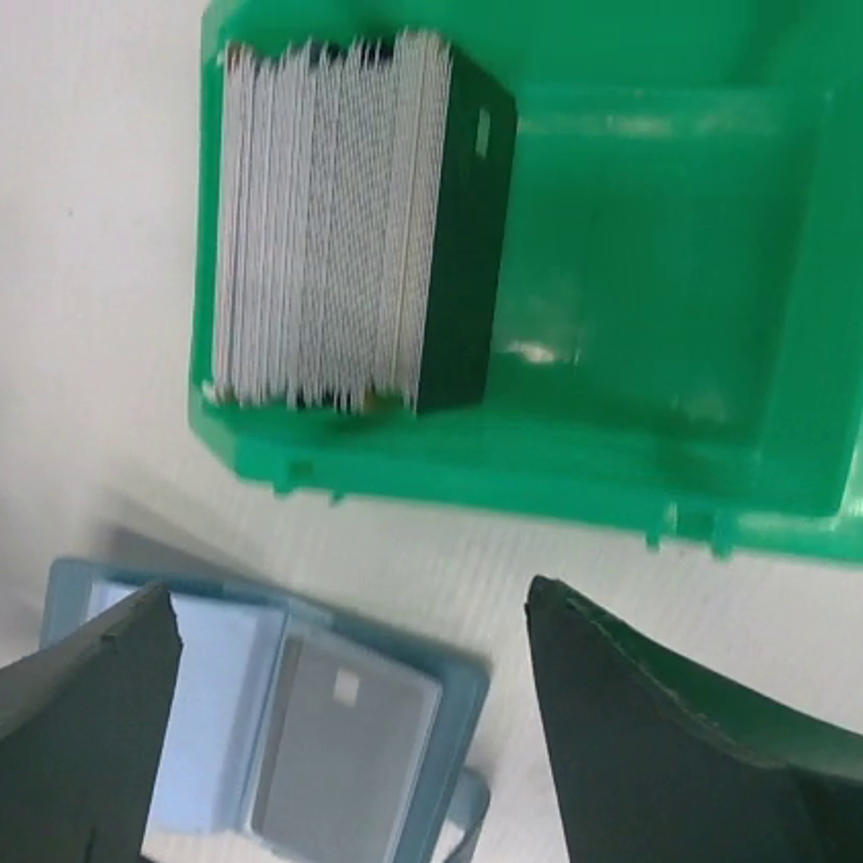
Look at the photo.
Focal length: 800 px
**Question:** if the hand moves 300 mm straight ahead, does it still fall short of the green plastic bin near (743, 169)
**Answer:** no

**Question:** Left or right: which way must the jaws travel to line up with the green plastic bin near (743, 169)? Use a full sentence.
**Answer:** To line up with the green plastic bin near (743, 169), the gripper must shift right.

